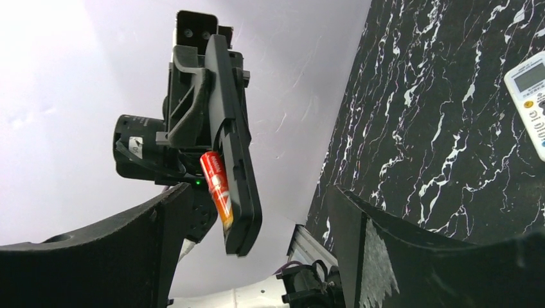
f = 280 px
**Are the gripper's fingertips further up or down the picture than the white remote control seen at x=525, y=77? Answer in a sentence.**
In the picture, the gripper's fingertips appear further down.

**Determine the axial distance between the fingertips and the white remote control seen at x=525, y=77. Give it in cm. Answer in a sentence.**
Along where the gripper points, the separation between its tips and the white remote control seen at x=525, y=77 is 19.3 cm.

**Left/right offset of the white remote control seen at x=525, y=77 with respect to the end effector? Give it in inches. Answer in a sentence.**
The lateral move that lines the hand up with the white remote control seen at x=525, y=77 is 12.1 in to the right.

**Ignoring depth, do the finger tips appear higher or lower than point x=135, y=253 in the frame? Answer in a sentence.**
The finger tips are higher in the frame.

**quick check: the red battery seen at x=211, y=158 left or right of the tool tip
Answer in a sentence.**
The red battery seen at x=211, y=158 is positioned to the gripper's left.

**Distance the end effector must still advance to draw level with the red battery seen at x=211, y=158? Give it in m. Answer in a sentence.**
To be level with the red battery seen at x=211, y=158, the gripper must still advance 0.006 m.

